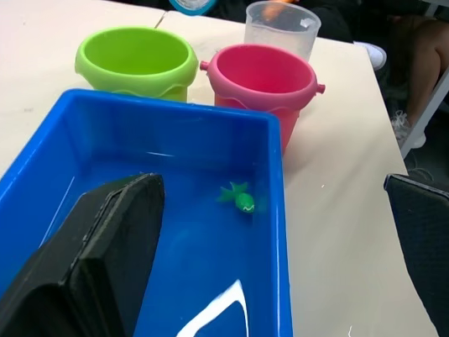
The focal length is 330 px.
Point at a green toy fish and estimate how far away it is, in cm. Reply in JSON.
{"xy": [244, 201], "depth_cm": 30.4}
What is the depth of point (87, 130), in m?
0.295
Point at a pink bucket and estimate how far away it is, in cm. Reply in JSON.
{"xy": [258, 77], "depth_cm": 38.6}
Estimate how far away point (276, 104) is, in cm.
30.9
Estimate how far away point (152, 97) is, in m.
0.301
